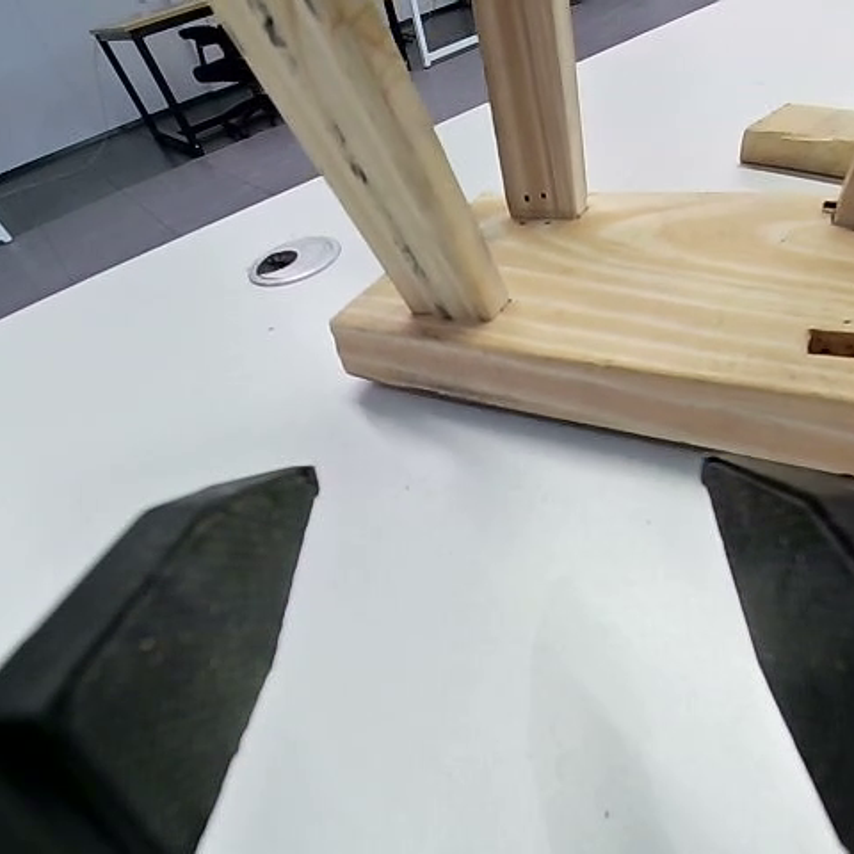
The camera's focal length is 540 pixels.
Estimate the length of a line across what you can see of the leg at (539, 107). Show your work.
Real span ~ 3.3 cm
Opposite edges: (493, 112), (577, 103)
Span in pixels = sqrt((577 - 493)**2 + (112 - 103)**2) = 84 px
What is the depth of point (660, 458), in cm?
17.8
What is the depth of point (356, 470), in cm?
20.1
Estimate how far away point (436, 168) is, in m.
0.157
